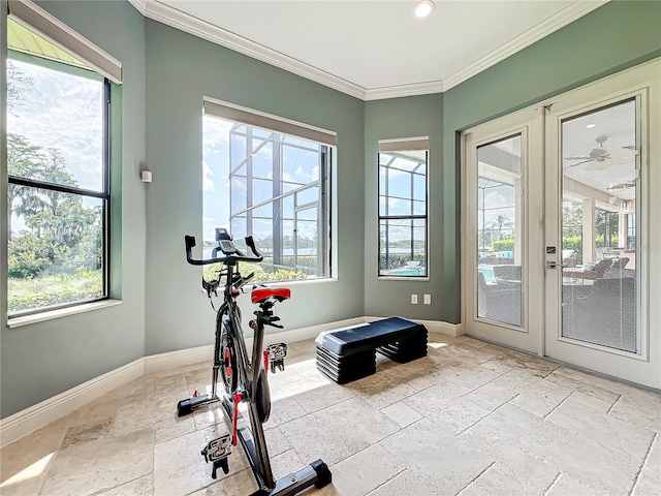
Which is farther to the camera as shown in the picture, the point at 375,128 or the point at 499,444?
the point at 375,128

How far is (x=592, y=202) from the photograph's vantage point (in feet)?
7.76

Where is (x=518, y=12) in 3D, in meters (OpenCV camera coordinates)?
(1.60, -2.00, 2.35)

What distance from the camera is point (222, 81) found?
2.71 meters

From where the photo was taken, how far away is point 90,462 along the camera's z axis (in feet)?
4.57

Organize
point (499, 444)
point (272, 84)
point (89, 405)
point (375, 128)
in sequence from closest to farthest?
1. point (499, 444)
2. point (89, 405)
3. point (272, 84)
4. point (375, 128)

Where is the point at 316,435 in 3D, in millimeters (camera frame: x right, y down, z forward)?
(-81, 1083, 1599)

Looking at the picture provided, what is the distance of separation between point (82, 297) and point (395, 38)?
3474 millimetres

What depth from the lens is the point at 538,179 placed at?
2.71 m

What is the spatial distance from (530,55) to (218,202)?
11.1 feet

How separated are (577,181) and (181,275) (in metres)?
3.65

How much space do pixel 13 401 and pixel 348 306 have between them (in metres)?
2.85

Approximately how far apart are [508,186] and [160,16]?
3682 millimetres

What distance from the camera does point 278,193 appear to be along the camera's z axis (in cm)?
387

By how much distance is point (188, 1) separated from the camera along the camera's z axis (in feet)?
7.51

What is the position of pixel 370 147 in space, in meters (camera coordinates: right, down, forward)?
(0.52, -1.33, 3.65)

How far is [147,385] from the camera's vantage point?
215cm

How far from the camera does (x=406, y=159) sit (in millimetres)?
3609

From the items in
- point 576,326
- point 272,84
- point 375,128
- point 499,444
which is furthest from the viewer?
point 375,128

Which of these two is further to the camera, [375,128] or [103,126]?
[375,128]

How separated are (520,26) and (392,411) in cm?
341

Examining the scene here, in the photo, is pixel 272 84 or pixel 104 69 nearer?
pixel 104 69

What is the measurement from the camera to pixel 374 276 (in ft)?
12.0
